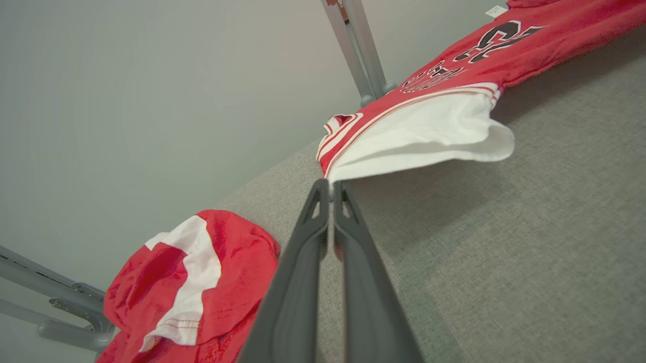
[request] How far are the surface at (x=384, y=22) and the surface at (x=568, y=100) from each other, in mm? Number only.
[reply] 474
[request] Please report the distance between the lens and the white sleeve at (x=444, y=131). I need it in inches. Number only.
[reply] 5.2
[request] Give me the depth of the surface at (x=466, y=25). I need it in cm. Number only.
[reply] 62.6
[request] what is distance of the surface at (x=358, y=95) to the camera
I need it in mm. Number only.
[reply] 652
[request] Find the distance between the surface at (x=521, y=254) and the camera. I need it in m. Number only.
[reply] 0.143
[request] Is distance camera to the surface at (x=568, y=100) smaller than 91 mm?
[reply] No.
